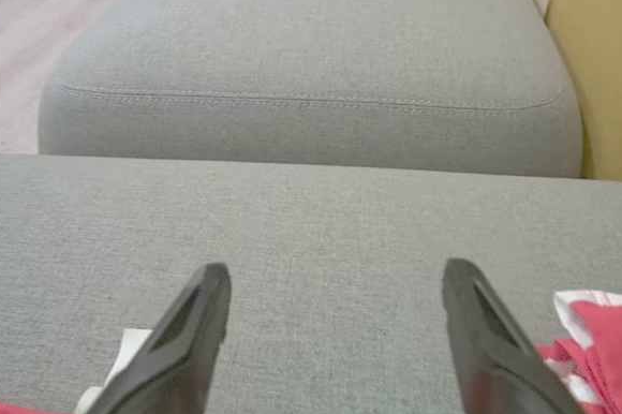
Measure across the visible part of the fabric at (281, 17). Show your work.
Physical size ≈ 49.7 cm
Endpoints: (106, 10), (543, 29)
Apparent size = sqrt((543 - 106)^2 + (29 - 10)^2) = 437 px
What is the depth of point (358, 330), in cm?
22.9
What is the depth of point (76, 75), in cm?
52.6
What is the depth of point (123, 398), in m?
0.075
